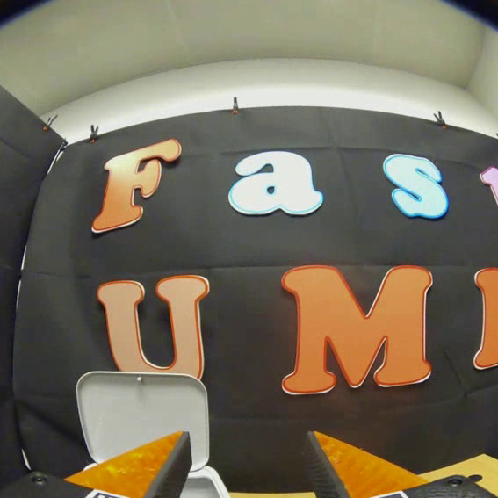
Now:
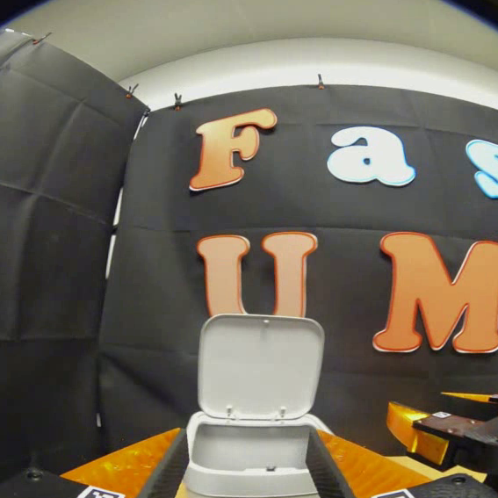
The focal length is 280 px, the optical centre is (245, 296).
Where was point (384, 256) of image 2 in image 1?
[286, 294]
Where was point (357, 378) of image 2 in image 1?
[270, 423]
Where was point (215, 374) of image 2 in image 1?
[98, 432]
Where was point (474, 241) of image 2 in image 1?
[390, 268]
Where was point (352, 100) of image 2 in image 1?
[264, 123]
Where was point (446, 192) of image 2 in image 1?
[358, 216]
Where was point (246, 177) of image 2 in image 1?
[145, 216]
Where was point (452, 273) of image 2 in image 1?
[365, 305]
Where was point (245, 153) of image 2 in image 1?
[146, 189]
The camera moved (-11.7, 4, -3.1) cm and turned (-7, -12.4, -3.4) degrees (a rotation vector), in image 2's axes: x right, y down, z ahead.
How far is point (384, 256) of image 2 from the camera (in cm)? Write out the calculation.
In image 1: (286, 294)
Lens distortion: too large to triangulate
Estimated depth ~ 65.4 cm
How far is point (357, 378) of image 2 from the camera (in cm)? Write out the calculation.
In image 1: (270, 423)
Lens distortion: too large to triangulate
Estimated depth ~ 68.2 cm
